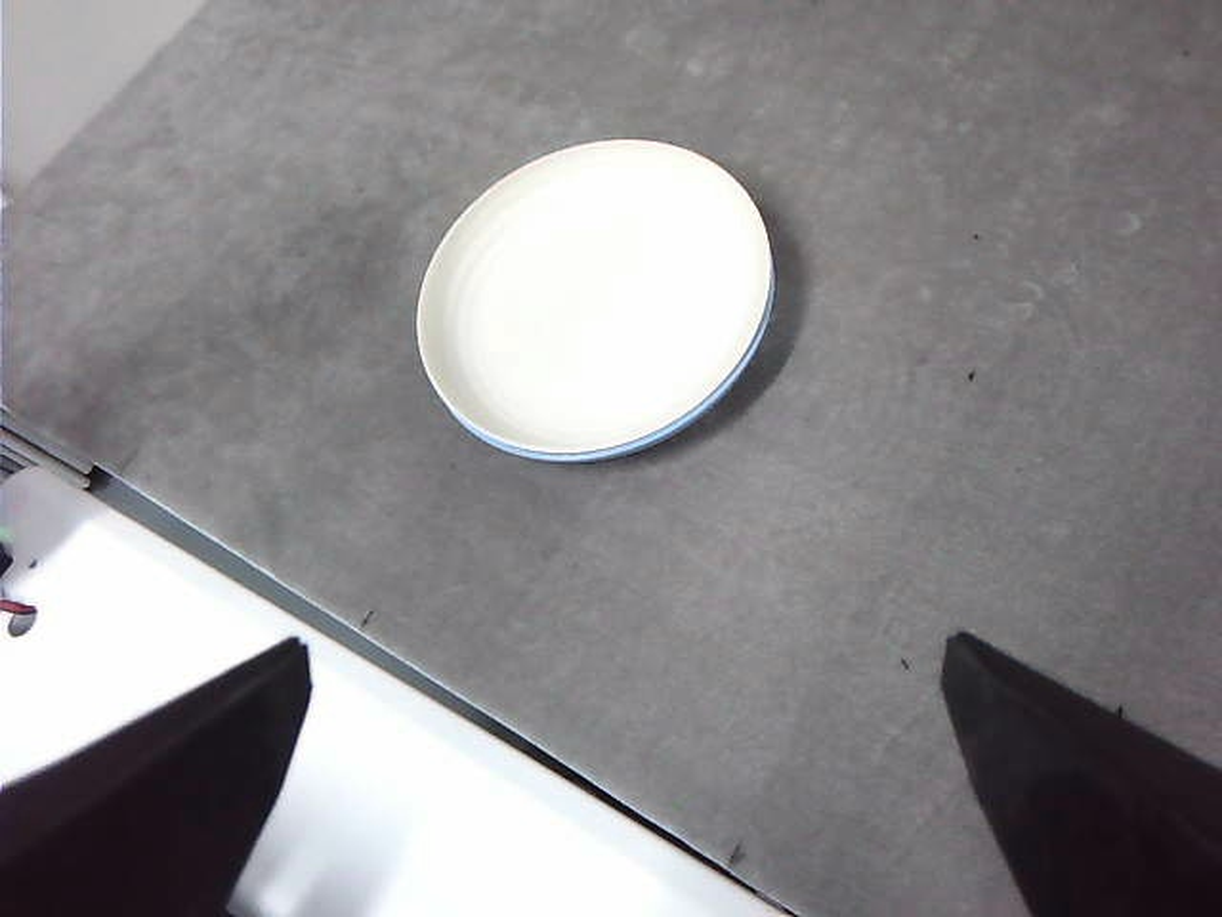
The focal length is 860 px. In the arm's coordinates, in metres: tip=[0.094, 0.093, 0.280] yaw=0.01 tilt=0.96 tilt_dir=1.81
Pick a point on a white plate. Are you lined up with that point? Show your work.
White plate: pixel (596, 297)
Spot straight below the gripper: (836, 876)
Error right in the picture: about -0.098 m
Error up in the picture: about 0.304 m
Picture right, in the arm's axes = (cos(yaw), sin(yaw)) = (cos(0.01), sin(0.01)) = (1.000, 0.010)
Picture up, in the arm's axes = (-sin(yaw), cos(yaw)) = (-0.010, 1.000)
Move = error right * picture right + error up * picture up = -0.098 * (1.000, 0.010) + 0.304 * (-0.010, 1.000) = (-0.101, 0.303) m
Target = tip + move = (0.094, 0.093) + (-0.101, 0.303) = (-0.007, 0.396) m
Length of the move = sqrt((-0.101)^2 + 0.303^2) = 0.319 m
Lined up (within 0.02 m)? 0.319 >= 0.02, so no
